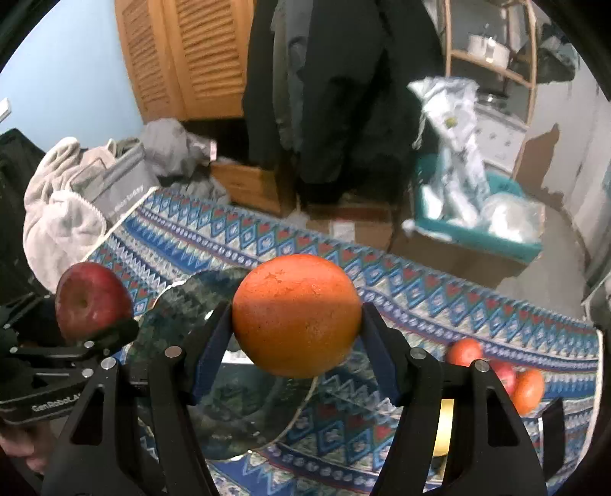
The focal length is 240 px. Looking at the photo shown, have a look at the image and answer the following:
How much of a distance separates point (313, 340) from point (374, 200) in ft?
2.451

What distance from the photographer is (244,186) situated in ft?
2.956

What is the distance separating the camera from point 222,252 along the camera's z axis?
1.269 feet

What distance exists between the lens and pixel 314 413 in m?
0.194

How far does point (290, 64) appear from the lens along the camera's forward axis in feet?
1.349

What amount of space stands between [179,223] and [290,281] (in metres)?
0.416

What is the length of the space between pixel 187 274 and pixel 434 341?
1.270ft

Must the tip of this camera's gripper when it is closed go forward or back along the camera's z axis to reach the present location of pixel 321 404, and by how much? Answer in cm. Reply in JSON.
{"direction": "forward", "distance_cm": 7.2}

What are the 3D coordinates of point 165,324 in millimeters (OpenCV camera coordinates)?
(-185, 112, 288)

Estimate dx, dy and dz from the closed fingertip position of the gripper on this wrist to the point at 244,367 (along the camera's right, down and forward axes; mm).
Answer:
(-63, 111, 127)

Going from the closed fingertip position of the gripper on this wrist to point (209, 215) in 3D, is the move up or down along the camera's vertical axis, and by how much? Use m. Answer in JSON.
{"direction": "up", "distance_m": 0.096}

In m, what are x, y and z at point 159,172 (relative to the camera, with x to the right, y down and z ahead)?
(-0.483, -0.265, 0.710)

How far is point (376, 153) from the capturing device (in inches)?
21.35

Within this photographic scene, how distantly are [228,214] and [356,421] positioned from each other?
0.384 m

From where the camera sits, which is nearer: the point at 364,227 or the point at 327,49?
the point at 327,49

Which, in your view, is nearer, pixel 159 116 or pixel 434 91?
pixel 434 91

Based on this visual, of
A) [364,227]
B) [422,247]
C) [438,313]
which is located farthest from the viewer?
[364,227]

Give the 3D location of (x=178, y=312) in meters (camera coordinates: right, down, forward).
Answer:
(-0.165, 0.093, 0.295)

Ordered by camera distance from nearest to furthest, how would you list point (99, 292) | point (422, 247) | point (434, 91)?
point (99, 292), point (434, 91), point (422, 247)

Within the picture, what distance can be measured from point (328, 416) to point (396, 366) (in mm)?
184

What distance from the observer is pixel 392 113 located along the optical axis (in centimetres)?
45.1

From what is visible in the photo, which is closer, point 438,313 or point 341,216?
point 438,313

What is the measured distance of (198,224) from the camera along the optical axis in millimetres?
424

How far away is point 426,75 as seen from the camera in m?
0.379

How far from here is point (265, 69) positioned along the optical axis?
0.455m

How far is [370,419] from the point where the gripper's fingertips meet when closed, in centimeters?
18.0

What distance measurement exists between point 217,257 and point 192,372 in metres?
0.334
